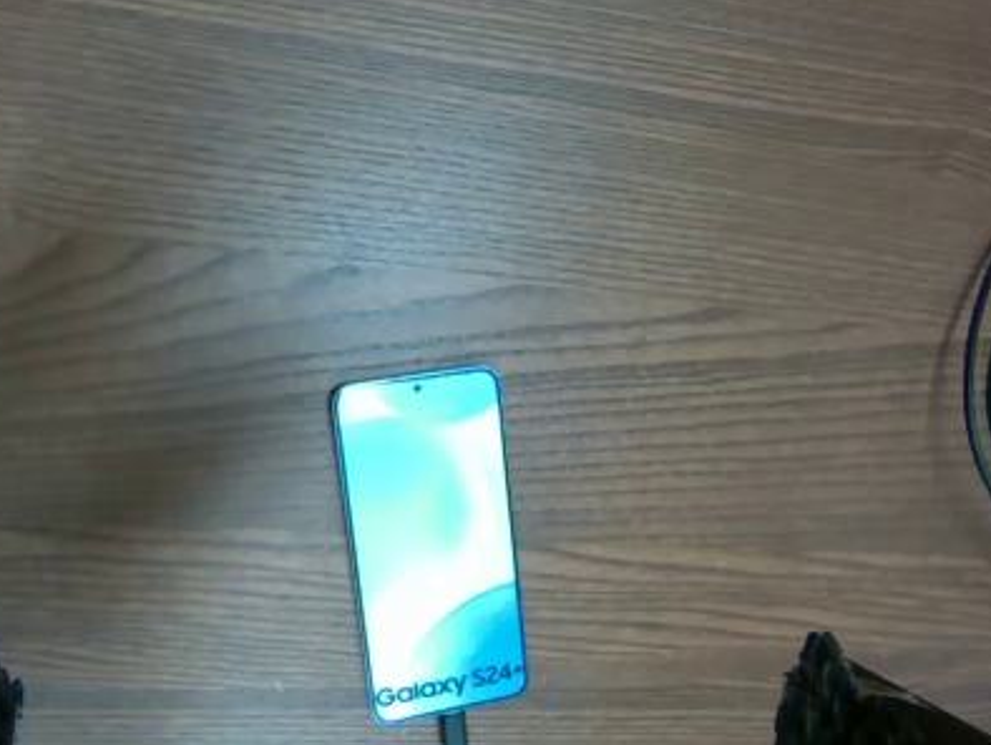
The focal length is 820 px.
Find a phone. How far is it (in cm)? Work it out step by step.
Pixel: (418, 424)
Edge pixels: (413, 376), (453, 711)
Size in pixels = sqrt((453 - 413)^2 + (711 - 376)^2) = 337 px
Physical size ≈ 15.9 cm
Depth = focal length * physical size / size in pixels = 820 * 15.9 / 337 = 38.7 cm
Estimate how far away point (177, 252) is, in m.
0.34
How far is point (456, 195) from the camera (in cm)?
36.1
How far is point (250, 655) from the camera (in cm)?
36.8
